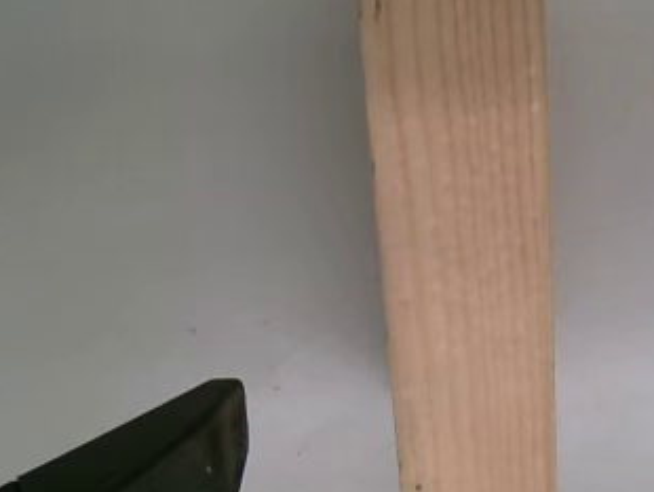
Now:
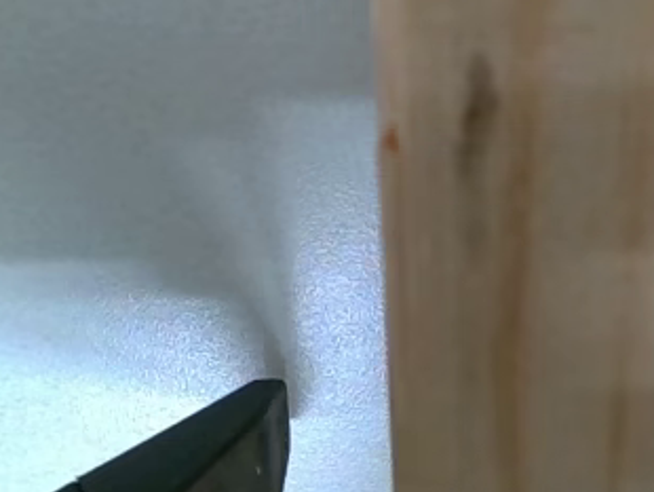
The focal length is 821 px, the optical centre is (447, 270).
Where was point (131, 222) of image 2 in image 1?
[267, 126]
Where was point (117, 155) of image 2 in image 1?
[262, 95]
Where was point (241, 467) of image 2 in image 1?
on the gripper
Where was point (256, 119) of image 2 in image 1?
[323, 76]
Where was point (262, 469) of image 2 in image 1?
on the gripper
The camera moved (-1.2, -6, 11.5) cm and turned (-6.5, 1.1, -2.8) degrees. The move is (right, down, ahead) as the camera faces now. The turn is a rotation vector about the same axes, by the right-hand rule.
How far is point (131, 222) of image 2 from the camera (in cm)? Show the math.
Same point in image 1: (267, 126)
Lens distortion: small
Corrected for the turn = (267, 126) rotated by (6.5, -1.1, 2.8) degrees = (255, 17)
Shift in y = 17 - 222 = -205 px
Pixels from centre = 17 - 270 = -253 px
Depth = (focal length × move down - pixels from centre × move ahead) / shift = (821 × (-6) - (-253) × 11.5) / (-205) = (-4926 - (-2909.5)) / (-205) = -2016.5 / (-205) = 9.8 cm
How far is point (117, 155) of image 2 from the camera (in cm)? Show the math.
Same point in image 1: (262, 95)
Lens distortion: small
Corrected for the turn = (262, 95) rotated by (6.5, -1.1, 2.8) degrees = (251, -16)
Shift in y = -16 - 155 = -171 px
Pixels from centre = -16 - 270 = -286 px
Depth = (focal length × move down - pixels from centre × move ahead) / shift = (821 × (-6) - (-286) × 11.5) / (-171) = (-4926 - (-3289)) / (-171) = -1637 / (-171) = 9.6 cm
